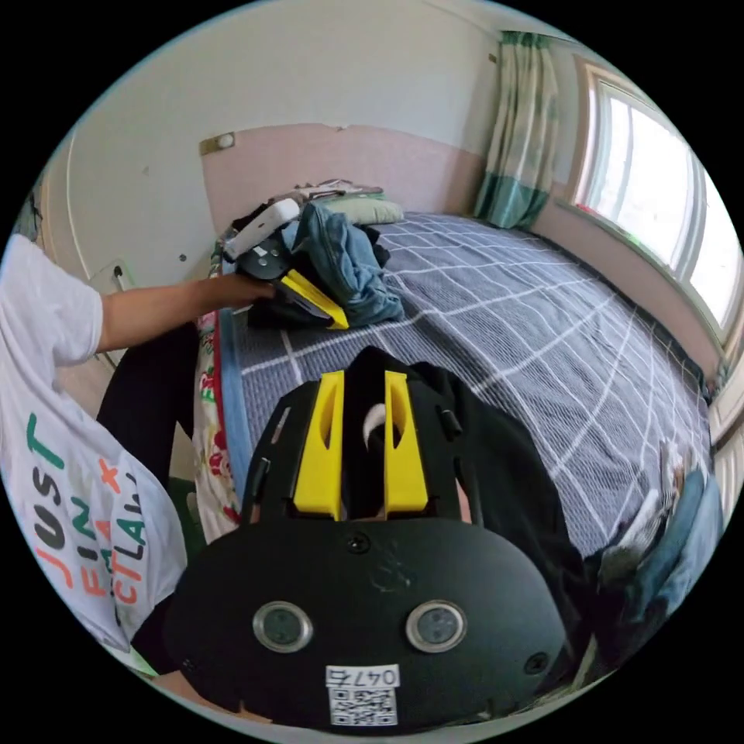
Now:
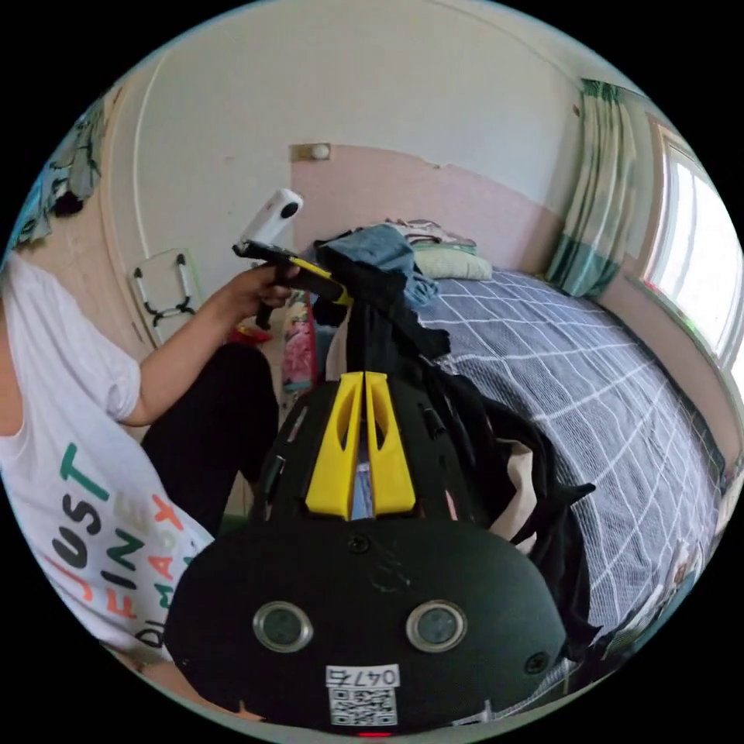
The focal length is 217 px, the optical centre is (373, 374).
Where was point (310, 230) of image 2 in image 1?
[225, 212]
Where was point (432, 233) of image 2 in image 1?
[338, 188]
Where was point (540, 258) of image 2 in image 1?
[465, 198]
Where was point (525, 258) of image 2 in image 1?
[449, 200]
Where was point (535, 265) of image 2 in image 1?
[461, 205]
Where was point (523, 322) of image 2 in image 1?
[431, 247]
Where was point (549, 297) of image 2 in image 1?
[472, 229]
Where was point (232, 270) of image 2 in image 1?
[163, 267]
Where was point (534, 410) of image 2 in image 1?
[423, 307]
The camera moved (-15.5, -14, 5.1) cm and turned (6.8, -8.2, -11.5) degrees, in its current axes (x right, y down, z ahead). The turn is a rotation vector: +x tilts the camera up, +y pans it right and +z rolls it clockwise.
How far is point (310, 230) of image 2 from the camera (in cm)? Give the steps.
In image 1: (225, 212)
Lens distortion: too large to triangulate
Depth ≈ 95.6 cm
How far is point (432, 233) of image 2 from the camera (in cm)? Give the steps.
In image 1: (338, 188)
Lens distortion: too large to triangulate
Depth ≈ 86.9 cm
